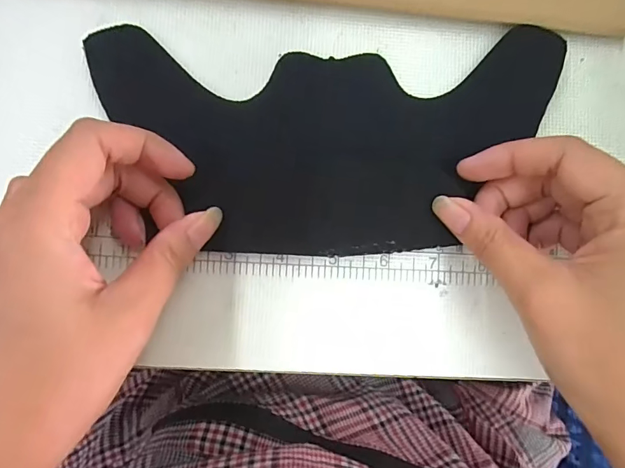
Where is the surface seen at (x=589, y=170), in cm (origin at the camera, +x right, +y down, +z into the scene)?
(10.6, -2.4, 16.6)

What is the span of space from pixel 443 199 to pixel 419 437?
0.604 ft

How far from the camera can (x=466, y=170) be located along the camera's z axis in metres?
0.20

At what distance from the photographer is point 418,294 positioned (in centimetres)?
21.7

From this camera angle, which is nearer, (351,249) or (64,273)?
(64,273)

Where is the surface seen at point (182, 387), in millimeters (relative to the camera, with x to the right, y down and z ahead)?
(-96, 114, 323)

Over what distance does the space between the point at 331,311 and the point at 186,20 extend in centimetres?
16.5

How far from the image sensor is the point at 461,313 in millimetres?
218

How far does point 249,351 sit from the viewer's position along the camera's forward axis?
209mm

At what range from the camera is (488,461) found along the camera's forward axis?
1.062 ft

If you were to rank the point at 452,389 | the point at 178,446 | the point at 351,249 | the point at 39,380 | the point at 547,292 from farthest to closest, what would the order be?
the point at 452,389 > the point at 178,446 > the point at 351,249 > the point at 547,292 > the point at 39,380

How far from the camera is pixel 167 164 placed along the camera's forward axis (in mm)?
184

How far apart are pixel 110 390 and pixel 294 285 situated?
91 mm

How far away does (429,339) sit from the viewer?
21.5 cm

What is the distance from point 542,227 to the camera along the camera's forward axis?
8.39 inches

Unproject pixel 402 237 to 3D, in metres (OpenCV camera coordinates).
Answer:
(0.043, 0.002, 0.209)

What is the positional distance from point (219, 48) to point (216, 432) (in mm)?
219

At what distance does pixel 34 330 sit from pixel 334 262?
12.7 centimetres

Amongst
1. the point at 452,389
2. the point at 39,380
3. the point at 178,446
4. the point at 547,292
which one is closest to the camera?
the point at 39,380

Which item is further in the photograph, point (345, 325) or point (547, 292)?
point (345, 325)

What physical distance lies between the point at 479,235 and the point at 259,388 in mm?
201

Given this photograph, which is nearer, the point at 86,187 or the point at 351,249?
the point at 86,187

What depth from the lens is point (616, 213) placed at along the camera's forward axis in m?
0.16
